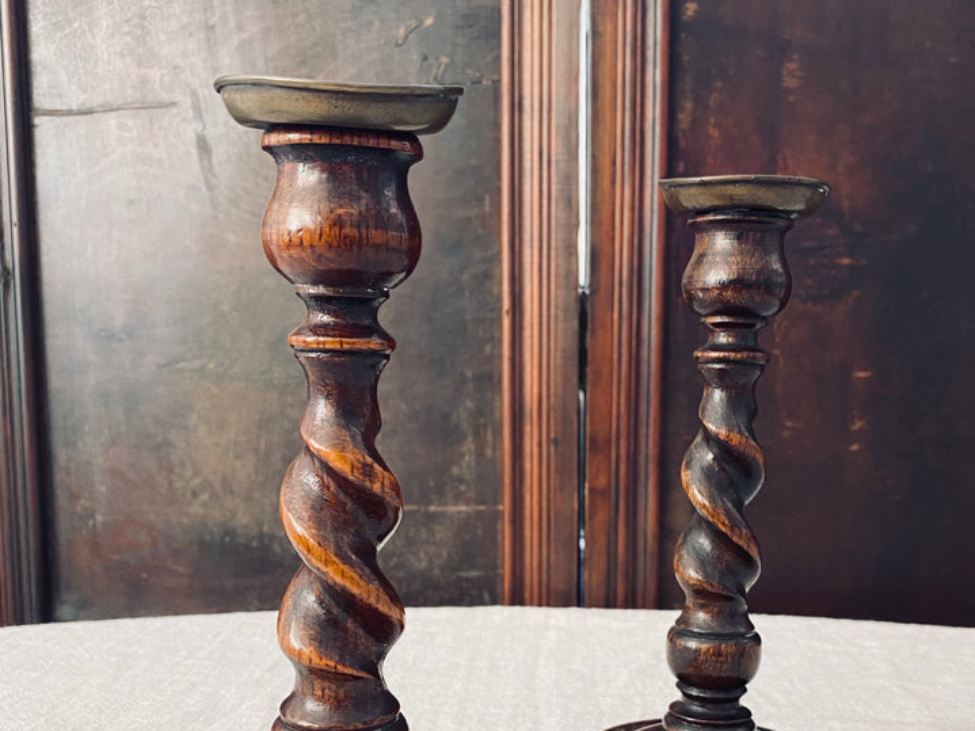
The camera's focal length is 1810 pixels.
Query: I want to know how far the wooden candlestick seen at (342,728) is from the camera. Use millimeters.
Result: About 580 mm from the camera.
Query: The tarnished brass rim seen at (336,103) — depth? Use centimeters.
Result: Roughly 53.8 cm.
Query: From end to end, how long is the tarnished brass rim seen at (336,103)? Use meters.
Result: It's 0.069 m long.
